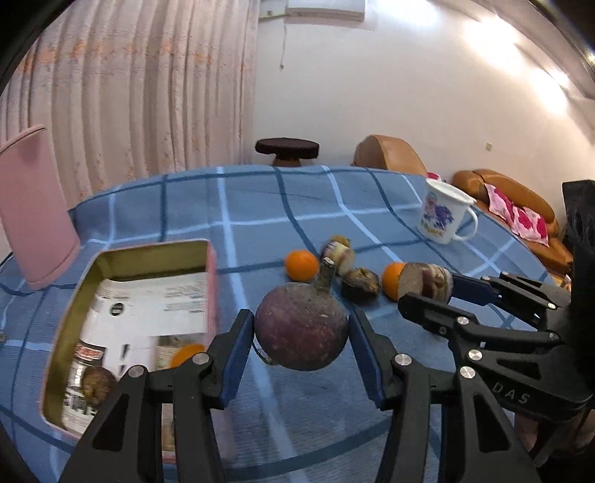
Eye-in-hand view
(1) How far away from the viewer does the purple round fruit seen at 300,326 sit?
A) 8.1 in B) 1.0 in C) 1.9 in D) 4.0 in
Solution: D)
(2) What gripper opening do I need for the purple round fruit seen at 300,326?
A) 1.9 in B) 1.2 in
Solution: A)
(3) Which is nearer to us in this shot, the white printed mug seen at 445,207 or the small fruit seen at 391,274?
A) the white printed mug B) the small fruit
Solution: B)
